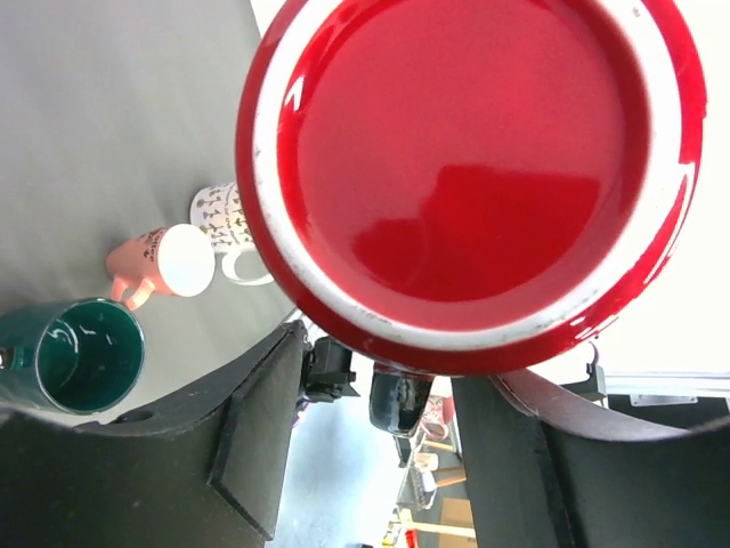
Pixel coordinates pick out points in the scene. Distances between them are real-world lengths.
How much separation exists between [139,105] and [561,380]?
21.17 inches

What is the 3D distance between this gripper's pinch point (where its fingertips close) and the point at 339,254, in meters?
0.064

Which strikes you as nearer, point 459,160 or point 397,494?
point 459,160

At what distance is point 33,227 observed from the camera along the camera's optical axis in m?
0.382

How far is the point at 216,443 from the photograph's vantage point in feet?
0.239

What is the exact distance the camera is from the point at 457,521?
12.554ft

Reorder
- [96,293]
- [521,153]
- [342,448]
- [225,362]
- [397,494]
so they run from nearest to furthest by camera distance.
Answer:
[521,153]
[96,293]
[225,362]
[342,448]
[397,494]

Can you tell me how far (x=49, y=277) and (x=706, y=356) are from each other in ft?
3.143

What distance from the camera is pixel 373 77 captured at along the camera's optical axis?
0.086 m

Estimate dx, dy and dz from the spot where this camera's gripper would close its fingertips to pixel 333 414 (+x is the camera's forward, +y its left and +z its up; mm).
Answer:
(687, 71, -244)

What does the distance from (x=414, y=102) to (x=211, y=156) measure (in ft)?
1.852

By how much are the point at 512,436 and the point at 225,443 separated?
0.050 meters

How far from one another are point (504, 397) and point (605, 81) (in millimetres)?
59

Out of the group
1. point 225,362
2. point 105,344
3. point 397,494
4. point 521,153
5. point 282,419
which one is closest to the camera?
point 521,153

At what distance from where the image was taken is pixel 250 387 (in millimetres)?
91

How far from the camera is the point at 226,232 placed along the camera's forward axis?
52.6 cm

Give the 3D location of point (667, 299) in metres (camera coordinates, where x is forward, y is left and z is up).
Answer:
(0.744, -0.501, -0.042)

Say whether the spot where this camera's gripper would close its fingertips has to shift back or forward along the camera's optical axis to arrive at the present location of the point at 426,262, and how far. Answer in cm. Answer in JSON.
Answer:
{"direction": "back", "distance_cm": 6.2}

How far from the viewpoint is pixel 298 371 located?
143 mm

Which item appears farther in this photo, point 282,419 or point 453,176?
point 282,419

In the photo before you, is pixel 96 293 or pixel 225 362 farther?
pixel 225 362

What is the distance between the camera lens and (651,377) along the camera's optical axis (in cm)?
81.5

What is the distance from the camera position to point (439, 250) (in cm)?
8.7

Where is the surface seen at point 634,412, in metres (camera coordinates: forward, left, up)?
(0.909, -0.544, -0.284)

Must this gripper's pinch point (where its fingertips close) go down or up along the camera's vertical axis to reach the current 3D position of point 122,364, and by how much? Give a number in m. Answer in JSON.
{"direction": "down", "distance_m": 0.058}

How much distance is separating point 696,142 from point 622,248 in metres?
0.021

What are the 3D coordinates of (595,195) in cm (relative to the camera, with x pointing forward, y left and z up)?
(8.0, -4.1, 1.4)
